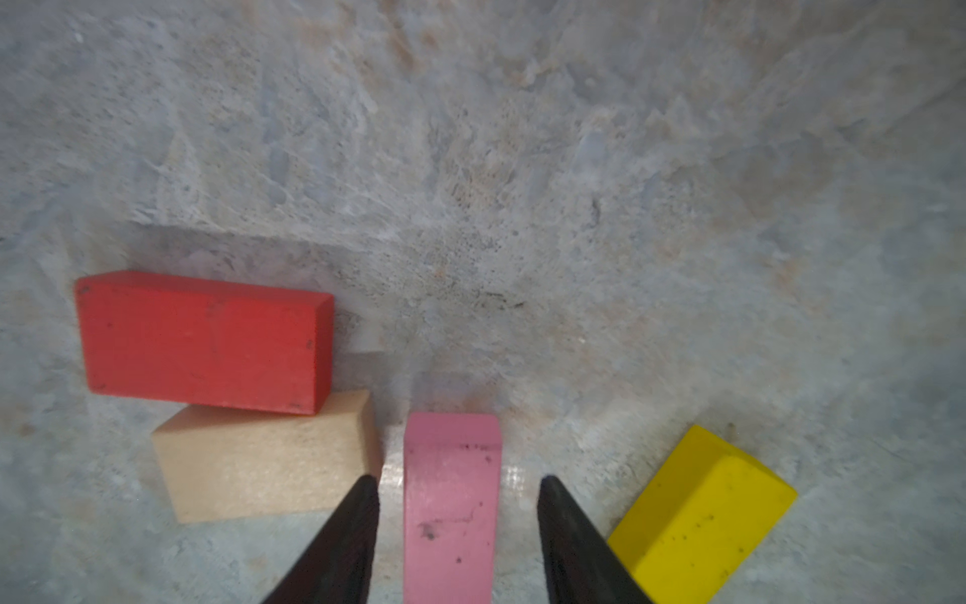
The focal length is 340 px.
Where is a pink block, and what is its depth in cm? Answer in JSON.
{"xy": [450, 523], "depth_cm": 10.5}
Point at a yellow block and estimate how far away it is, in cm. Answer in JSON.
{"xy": [701, 517], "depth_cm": 10.7}
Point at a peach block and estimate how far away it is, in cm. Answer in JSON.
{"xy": [261, 460], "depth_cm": 10.0}
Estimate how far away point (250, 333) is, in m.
0.091
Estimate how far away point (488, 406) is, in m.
0.114
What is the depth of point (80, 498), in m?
0.116
